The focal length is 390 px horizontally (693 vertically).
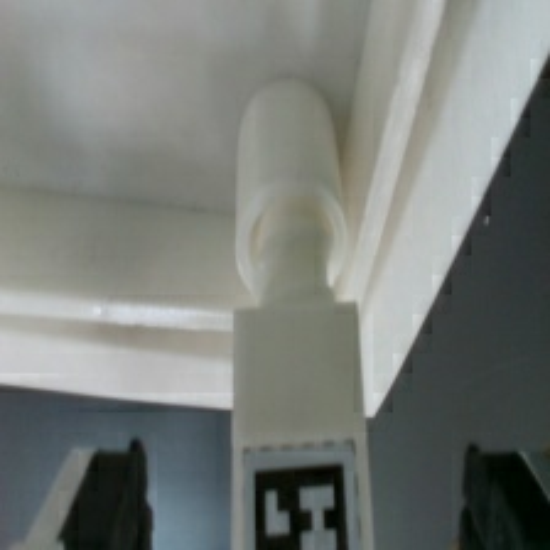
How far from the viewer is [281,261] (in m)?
0.10

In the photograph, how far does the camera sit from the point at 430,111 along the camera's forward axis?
0.312 ft

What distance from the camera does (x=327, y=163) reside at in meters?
0.11

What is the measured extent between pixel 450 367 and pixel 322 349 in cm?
14.0

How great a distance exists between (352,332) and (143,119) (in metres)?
0.08

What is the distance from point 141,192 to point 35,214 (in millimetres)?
34

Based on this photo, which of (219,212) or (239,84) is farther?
(219,212)

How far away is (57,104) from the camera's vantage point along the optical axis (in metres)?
0.12

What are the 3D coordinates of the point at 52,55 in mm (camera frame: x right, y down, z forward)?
(-65, -35, 113)

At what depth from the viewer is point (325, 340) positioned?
0.09 meters

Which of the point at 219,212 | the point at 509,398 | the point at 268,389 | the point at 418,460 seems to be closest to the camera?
the point at 268,389

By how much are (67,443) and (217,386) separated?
12.7 cm

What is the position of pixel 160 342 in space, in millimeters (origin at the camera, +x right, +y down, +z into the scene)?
(-41, 14, 135)

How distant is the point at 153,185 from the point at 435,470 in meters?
0.21

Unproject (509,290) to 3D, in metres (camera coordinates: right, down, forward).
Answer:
(0.105, 0.005, 0.178)

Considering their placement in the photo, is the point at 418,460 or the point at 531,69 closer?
the point at 531,69

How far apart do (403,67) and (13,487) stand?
27.0 cm

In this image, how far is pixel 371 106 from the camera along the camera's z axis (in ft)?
0.36

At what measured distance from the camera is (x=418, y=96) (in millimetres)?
94

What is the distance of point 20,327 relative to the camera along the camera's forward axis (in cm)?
12.8

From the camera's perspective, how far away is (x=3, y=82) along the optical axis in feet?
0.38

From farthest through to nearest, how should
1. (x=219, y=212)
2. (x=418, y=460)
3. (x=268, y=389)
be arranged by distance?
1. (x=418, y=460)
2. (x=219, y=212)
3. (x=268, y=389)

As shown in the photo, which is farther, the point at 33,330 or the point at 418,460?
the point at 418,460
